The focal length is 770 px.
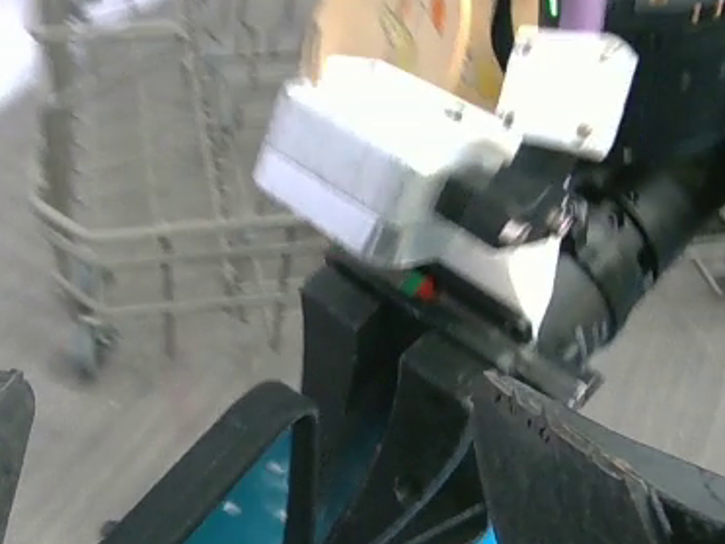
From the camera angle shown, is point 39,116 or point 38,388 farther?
point 38,388

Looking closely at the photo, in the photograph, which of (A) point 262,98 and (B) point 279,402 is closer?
(B) point 279,402

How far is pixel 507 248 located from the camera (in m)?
0.16

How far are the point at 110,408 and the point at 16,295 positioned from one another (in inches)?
4.42

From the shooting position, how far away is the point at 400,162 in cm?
14.5

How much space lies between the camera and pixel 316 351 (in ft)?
0.70

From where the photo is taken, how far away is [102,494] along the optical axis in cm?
41.2

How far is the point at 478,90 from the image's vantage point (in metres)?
0.43

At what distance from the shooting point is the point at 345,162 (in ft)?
0.50

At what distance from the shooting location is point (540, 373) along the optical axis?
0.18 m

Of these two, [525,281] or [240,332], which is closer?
[525,281]

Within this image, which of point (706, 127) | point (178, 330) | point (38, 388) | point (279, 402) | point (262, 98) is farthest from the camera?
point (262, 98)

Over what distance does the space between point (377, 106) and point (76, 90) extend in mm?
547

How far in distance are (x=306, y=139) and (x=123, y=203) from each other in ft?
1.41

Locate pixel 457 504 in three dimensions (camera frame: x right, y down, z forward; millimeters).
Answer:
(28, 69, 231)

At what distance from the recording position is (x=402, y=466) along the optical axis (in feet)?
0.67

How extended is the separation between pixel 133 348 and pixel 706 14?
0.38 meters

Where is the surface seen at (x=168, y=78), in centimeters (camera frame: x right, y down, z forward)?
(-16.9, -16.8, 65.6)

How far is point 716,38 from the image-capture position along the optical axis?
190 mm

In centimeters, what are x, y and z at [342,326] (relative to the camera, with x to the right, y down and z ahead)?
(-0.6, 1.4, 19.8)

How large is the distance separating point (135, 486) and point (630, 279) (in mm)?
302

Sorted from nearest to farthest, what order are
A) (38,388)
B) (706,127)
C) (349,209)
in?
(349,209), (706,127), (38,388)
